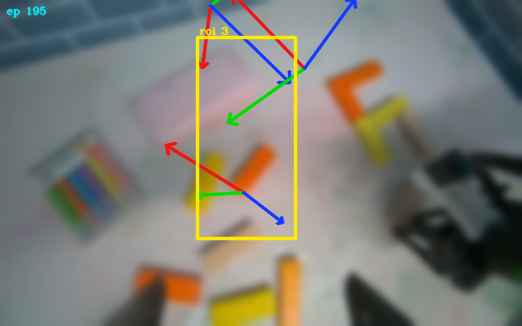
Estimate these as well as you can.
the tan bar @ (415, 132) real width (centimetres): 4
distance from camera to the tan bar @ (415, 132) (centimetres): 34
